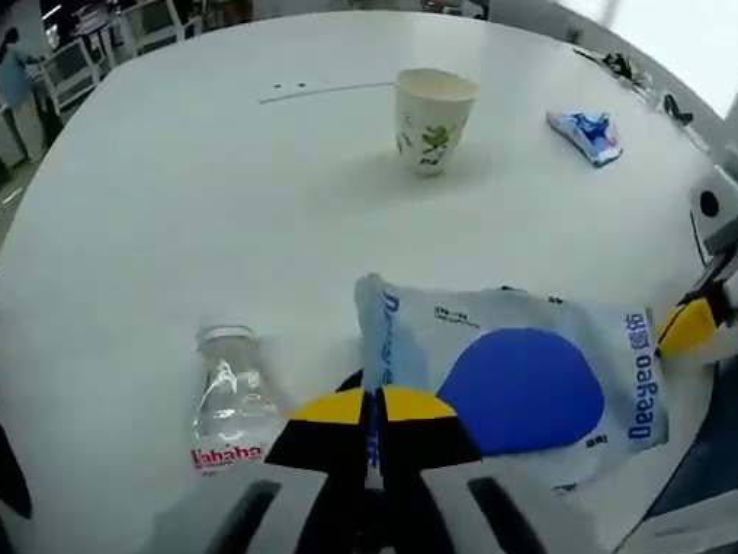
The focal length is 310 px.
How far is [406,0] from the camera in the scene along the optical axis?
1.959m

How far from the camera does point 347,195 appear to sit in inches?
9.64

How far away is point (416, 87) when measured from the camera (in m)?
0.211

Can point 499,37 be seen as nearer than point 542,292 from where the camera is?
No

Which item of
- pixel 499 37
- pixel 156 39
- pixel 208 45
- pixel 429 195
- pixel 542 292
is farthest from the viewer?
pixel 156 39

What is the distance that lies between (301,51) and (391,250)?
460mm

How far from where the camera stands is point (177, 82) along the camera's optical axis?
38.1 centimetres

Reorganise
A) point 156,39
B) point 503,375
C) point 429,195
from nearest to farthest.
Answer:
point 503,375, point 429,195, point 156,39

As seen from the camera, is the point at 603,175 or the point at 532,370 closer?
the point at 532,370

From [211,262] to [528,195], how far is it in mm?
285

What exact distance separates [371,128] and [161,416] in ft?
1.045

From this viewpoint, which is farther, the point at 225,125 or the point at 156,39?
the point at 156,39

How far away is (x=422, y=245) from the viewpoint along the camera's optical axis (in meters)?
0.224

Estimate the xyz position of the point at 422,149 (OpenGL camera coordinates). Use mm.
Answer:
(44, 106, -236)

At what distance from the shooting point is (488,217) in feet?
0.795

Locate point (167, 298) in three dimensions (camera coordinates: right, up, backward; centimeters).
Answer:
(-14.5, -1.9, -18.7)

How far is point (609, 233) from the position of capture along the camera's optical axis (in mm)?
246

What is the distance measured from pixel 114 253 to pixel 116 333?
8.1 cm

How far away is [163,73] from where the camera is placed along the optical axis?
415mm

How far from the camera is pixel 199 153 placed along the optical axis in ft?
0.884

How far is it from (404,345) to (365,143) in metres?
0.217

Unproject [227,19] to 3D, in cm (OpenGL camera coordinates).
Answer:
(-120.5, 209.1, -165.8)

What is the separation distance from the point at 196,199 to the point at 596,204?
0.411 m
